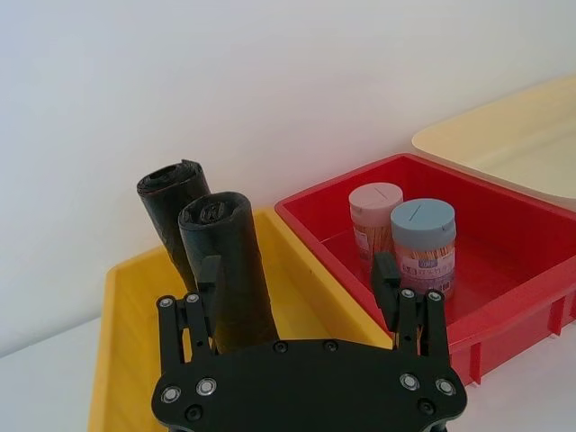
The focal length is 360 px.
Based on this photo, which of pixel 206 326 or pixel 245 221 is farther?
pixel 245 221

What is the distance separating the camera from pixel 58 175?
1.036 ft

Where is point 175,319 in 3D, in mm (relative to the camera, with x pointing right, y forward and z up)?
(-46, 144, -42)

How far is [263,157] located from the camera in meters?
0.396

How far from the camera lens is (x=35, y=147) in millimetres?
301

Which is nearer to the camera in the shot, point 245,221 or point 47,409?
point 245,221

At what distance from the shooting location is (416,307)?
5.90 inches

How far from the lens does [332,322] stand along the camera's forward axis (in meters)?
0.275

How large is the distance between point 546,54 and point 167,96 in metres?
0.536

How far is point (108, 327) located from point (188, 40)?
0.849 ft

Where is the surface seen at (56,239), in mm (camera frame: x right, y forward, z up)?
(-222, 338, -22)

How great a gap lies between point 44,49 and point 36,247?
178 mm

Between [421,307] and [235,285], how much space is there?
0.097 meters

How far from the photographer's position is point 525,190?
0.988 feet

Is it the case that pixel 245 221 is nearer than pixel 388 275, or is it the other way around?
pixel 388 275

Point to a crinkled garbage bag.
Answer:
[225, 262]

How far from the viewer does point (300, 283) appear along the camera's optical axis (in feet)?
1.082

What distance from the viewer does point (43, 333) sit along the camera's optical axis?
373 mm
